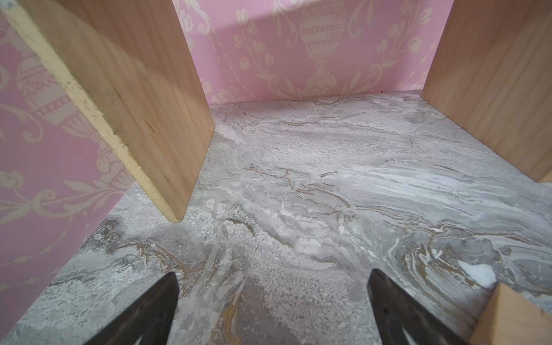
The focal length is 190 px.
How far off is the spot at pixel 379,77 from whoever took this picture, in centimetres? It's about 39.3 cm away.
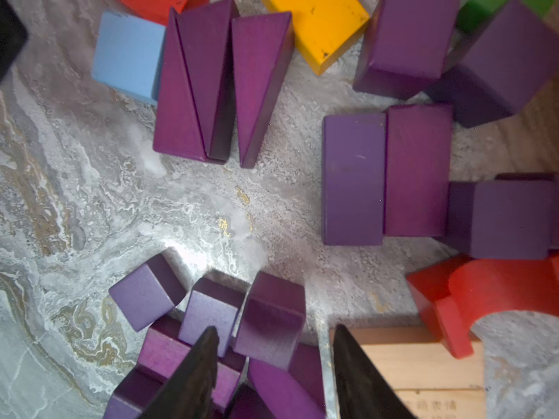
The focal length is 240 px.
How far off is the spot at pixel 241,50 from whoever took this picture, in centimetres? It's about 9.9 cm away.
